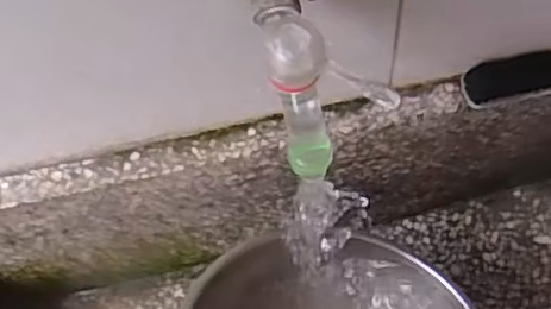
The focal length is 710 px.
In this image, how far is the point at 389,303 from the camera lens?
0.557 meters

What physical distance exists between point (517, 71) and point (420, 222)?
233mm

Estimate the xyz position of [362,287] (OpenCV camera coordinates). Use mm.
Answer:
(71, 108, 570)

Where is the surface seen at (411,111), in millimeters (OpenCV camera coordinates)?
(104, -33, 536)

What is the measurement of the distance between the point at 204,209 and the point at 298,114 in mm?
268

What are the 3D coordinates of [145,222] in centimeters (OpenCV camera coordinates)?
(-10.7, 5.7, 60.1)

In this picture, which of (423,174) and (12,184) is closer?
(12,184)

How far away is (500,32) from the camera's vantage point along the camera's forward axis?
0.533 metres

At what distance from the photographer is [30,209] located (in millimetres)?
547

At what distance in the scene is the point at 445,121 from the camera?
1.778 feet

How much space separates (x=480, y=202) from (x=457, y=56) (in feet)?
0.729

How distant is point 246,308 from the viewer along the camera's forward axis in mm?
569

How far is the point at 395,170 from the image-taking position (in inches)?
23.92

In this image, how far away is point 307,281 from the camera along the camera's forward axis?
1.884ft

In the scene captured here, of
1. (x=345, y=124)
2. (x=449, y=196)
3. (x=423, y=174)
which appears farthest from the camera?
(x=449, y=196)

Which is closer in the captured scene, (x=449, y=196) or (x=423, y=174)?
(x=423, y=174)

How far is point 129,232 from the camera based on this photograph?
0.611m

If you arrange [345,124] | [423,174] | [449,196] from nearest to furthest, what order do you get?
[345,124], [423,174], [449,196]

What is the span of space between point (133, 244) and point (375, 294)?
0.220 m

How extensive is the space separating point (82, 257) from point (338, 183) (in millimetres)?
234

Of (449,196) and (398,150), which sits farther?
(449,196)

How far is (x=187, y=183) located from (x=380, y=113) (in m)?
0.158

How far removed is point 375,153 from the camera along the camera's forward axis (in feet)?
1.873
